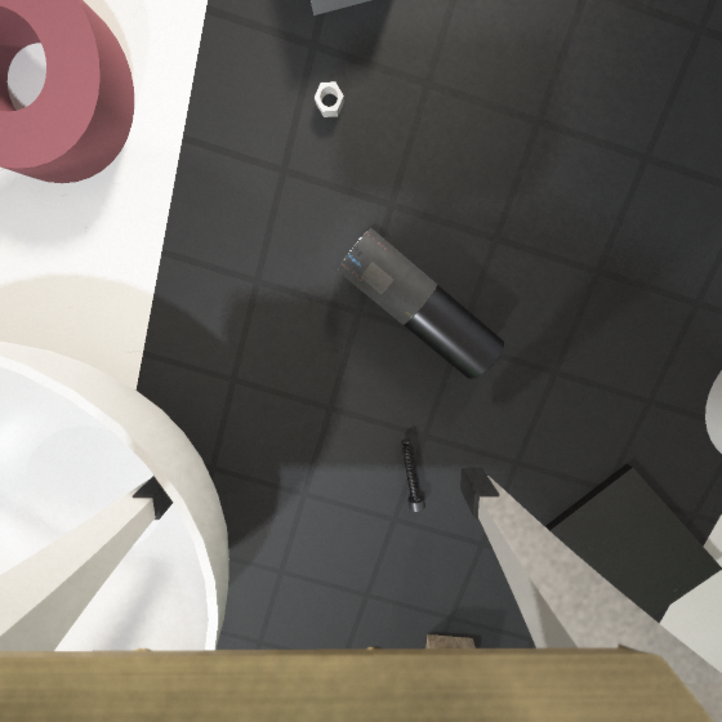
Q: Along the approach direction, how far is the bolt past the fingertips?
A: 23 millimetres
Q: tcp to the bowl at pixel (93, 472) along the approach axis, how far
A: 27 millimetres
Q: Next target the tile at pixel (634, 542): what gripper-frame move gets the fingertips there?
A: right: 148 millimetres, down: 47 millimetres, forward: 22 millimetres
Q: Left or right: where is the bolt relative to the jaws?
A: right
